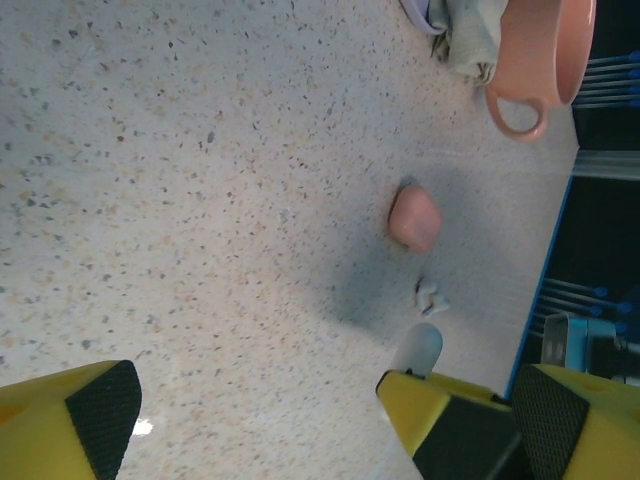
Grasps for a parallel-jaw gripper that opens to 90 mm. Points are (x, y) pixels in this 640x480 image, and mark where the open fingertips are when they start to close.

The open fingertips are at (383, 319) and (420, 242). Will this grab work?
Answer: No

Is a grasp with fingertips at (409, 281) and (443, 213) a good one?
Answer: No

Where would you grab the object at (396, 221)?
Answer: [[386, 257], [425, 181]]

